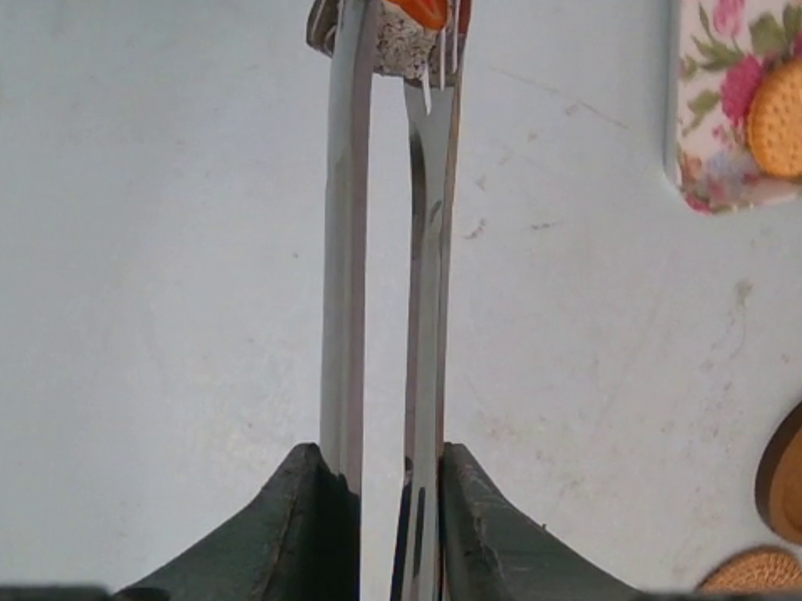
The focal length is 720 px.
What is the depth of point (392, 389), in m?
0.311
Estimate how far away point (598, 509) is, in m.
0.379
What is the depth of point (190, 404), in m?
0.284
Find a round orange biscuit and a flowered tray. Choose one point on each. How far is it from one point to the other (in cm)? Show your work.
Round orange biscuit: at (797, 102), depth: about 30.6 cm
Flowered tray: at (759, 10), depth: about 29.6 cm
Difference across the image: about 4.1 cm
Depth difference = 30.6 - 29.6 = 1.0 cm
Distance = sqrt(difference across the image^2 + depth difference^2) = sqrt(4.1^2 + 1.0^2) = 4.2 cm
